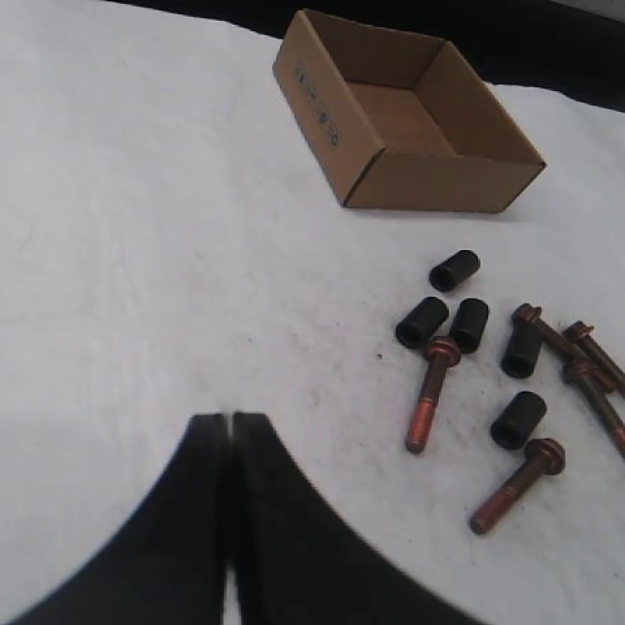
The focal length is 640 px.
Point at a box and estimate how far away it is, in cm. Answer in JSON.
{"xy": [323, 106], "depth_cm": 45.1}
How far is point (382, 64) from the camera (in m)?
0.54
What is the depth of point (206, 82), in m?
0.45
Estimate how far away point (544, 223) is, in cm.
49.0
